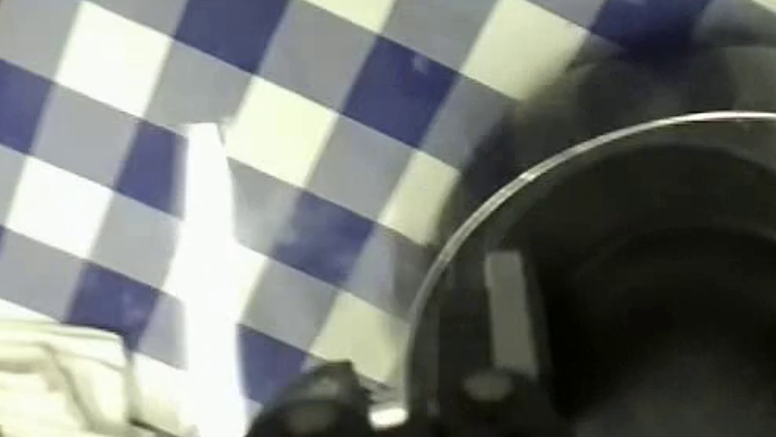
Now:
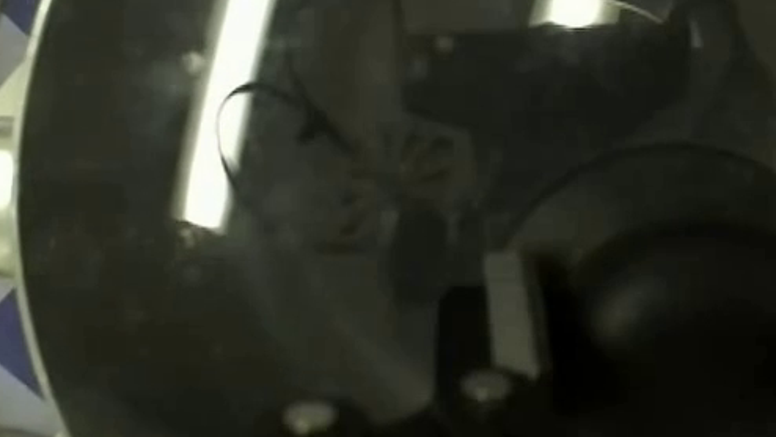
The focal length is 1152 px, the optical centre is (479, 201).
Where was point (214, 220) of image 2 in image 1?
out of view
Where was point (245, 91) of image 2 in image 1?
hidden
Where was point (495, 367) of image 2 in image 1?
on the gripper
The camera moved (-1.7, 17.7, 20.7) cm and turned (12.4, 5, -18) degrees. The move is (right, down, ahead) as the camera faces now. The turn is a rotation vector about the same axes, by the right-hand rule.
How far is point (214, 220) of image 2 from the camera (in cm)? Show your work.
In image 1: out of view, so can't triangulate
Depth ≈ 20.7 cm
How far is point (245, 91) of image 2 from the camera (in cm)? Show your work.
In image 1: hidden, so can't triangulate
Depth ≈ 20.3 cm
